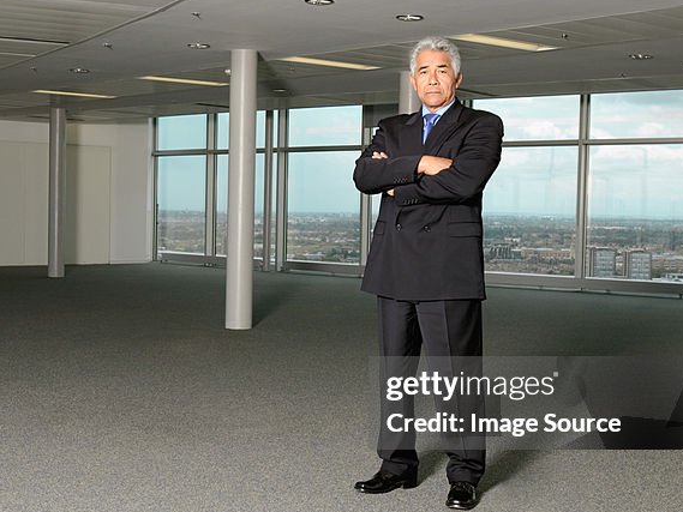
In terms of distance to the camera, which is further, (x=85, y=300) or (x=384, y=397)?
(x=85, y=300)

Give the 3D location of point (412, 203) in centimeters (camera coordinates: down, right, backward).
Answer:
(-22, 29, -452)

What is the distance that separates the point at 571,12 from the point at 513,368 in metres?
3.27

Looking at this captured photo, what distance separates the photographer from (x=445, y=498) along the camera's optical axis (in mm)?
4843

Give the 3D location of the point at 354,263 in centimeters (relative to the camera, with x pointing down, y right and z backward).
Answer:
(14, 25, -2173)

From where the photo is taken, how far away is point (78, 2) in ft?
31.0

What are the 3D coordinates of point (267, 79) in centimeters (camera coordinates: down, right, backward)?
(-257, -109, -1591)

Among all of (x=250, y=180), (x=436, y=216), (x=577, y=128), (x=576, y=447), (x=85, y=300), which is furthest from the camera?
(x=577, y=128)

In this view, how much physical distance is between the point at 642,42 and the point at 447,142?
319 inches

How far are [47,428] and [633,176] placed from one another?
13.9 m

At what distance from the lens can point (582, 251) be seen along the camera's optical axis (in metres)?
18.8

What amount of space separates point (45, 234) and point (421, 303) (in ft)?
65.4

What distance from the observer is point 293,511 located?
4.59 m

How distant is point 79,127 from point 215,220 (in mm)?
3568

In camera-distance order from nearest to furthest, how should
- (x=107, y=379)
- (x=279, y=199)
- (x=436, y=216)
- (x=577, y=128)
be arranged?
1. (x=436, y=216)
2. (x=107, y=379)
3. (x=577, y=128)
4. (x=279, y=199)

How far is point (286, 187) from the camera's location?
75.3 ft

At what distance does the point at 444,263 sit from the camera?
4.49m

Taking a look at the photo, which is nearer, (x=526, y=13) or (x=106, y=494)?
(x=106, y=494)

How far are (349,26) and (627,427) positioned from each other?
5552 millimetres

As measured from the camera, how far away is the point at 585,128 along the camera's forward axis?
18.7 meters

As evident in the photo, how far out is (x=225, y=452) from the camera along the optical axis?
5674mm

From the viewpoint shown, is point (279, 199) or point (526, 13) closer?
point (526, 13)

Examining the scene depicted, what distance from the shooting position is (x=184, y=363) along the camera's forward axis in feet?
29.2
